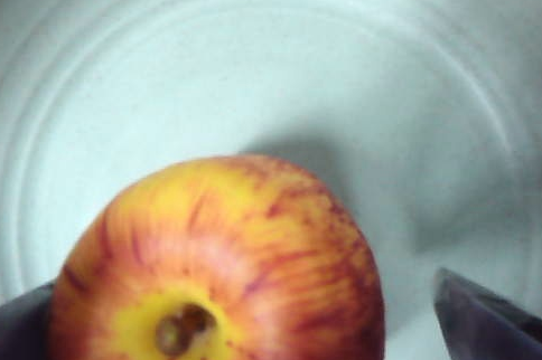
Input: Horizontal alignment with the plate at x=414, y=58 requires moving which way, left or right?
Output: right
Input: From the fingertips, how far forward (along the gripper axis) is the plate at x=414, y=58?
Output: roughly 1.2 inches
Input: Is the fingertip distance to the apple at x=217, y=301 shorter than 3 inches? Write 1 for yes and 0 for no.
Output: 1
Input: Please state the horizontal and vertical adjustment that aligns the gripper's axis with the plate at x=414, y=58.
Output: right: 1.7 inches, up: 2.1 inches
